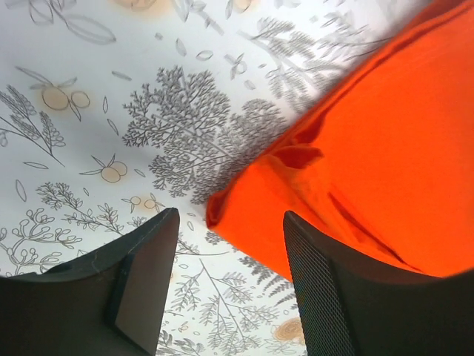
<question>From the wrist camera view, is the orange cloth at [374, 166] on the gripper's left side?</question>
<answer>No.</answer>
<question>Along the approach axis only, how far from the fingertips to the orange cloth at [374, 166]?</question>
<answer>60 mm.</answer>
